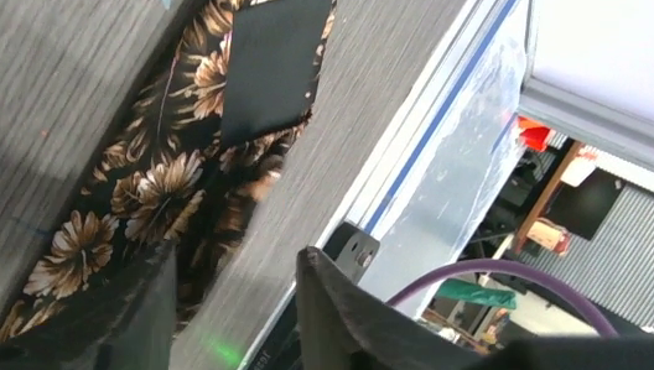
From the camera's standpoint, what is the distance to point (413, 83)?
288 millimetres

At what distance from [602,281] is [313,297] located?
4.228 metres

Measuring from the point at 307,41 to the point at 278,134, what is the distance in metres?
0.032

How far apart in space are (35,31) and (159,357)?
2.90 inches

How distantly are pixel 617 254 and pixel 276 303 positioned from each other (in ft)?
13.575

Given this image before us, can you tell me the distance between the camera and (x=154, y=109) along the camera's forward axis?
12.4 cm

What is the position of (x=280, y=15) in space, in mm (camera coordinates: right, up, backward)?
(-13, 47, -150)

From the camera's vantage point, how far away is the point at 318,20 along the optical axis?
16.8 centimetres

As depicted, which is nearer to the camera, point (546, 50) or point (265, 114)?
point (265, 114)

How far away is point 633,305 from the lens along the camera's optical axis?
382.1 cm

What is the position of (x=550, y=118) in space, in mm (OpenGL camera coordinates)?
(219, 66, -571)

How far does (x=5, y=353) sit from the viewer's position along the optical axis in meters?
0.070

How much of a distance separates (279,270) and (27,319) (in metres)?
0.146

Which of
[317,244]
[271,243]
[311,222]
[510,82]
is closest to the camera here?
[271,243]

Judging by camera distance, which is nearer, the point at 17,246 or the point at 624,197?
the point at 17,246

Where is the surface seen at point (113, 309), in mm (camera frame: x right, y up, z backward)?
(-39, -23, -92)

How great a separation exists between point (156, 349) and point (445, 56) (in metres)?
0.243

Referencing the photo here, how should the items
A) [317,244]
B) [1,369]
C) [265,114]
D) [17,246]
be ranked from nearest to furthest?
[1,369], [17,246], [265,114], [317,244]

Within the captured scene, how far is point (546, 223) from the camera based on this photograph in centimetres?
366.8

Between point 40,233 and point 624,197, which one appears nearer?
point 40,233

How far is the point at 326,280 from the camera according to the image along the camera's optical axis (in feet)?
0.379

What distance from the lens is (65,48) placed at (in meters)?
0.101

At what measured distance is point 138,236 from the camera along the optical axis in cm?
14.0
